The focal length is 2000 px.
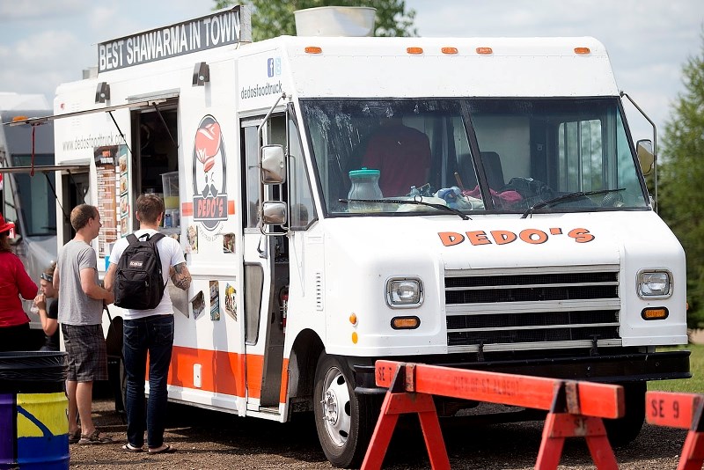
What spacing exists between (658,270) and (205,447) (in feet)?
13.9

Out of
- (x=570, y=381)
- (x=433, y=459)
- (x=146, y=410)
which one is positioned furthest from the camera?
(x=146, y=410)

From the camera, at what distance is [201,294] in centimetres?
1541

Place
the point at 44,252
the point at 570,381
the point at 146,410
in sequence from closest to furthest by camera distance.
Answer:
the point at 570,381
the point at 146,410
the point at 44,252

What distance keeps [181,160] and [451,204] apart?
11.2 feet

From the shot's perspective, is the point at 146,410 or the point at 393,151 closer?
the point at 393,151

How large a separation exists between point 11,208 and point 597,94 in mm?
11430

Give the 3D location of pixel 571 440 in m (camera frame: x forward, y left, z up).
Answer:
(14.56, -1.60, -1.49)

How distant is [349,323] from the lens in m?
12.4

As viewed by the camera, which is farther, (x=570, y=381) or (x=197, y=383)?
(x=197, y=383)

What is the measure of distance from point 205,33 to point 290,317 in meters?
3.35

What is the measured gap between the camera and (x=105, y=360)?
1569 cm

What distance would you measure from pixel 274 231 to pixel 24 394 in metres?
2.66

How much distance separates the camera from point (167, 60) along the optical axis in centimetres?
1688

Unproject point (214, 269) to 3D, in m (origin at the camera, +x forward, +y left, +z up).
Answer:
(15.10, 1.04, -0.26)

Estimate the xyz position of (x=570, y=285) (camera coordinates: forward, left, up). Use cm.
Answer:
(1268, -138, -32)

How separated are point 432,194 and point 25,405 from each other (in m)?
3.16

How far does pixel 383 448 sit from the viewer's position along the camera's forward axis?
1087cm

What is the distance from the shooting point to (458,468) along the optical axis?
13023 mm

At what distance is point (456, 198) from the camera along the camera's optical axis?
13.3 meters

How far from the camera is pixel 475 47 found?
14.2 m

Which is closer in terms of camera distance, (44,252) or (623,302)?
(623,302)

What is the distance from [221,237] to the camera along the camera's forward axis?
1497cm
